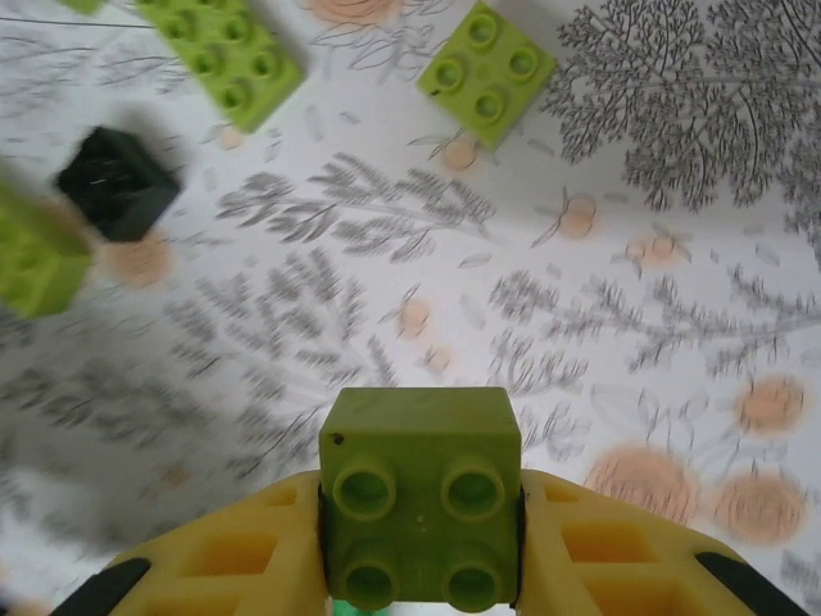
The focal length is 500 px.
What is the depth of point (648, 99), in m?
0.166
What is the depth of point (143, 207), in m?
0.188
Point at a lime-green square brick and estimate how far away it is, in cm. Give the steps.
Location: (420, 462)
Endpoints: (322, 499), (518, 499)
Size in pixels = 518 − 322 = 196 px
True size ≈ 3.1 cm
Depth = focal length × true size ÷ size in pixels = 500 × 3.1 ÷ 196 = 7.9 cm
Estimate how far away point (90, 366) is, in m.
0.220
